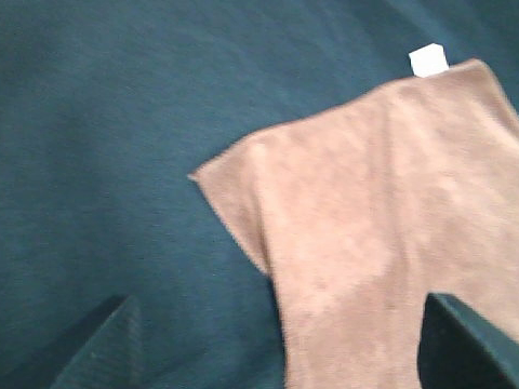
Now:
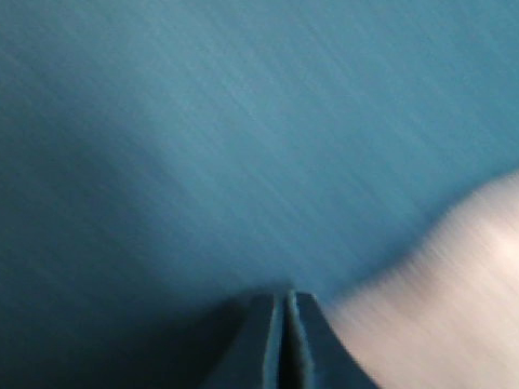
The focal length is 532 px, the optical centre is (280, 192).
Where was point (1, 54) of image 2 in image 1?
[63, 77]
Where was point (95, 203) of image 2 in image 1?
[94, 116]
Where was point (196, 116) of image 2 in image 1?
[124, 90]
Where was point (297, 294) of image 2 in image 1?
on the gripper
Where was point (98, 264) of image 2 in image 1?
[96, 133]
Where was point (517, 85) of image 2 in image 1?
[259, 70]
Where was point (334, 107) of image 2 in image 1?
[176, 83]
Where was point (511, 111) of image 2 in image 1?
[257, 79]
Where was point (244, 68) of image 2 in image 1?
[141, 74]
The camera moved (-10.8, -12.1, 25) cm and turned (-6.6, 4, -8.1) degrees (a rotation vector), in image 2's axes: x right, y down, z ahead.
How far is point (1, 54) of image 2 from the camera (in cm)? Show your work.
In image 1: (63, 77)
Lens distortion: small
Without the rotation = (63, 77) rotated by (6.6, -4, 8.1) degrees = (34, -28)
Parallax in y = -28 - 54 = -82 px
Pixels from centre = -28 - 192 = -220 px
Depth = (focal length * move down - pixels from centre * move ahead) / parallax = (532 * (-12.1) - (-220) * 25) / (-82) = (-6437.2 - (-5500)) / (-82) = -937.2 / (-82) = 11.4 cm
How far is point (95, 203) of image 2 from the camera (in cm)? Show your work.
In image 1: (94, 116)
Lens distortion: small
Without the rotation = (94, 116) rotated by (6.6, -4, 8.1) degrees = (63, 19)
Parallax in y = 19 - 203 = -184 px
Pixels from centre = 19 - 192 = -173 px
Depth = (focal length * move down - pixels from centre * move ahead) / parallax = (532 * (-12.1) - (-173) * 25) / (-184) = (-6437.2 - (-4325)) / (-184) = -2112.2 / (-184) = 11.5 cm
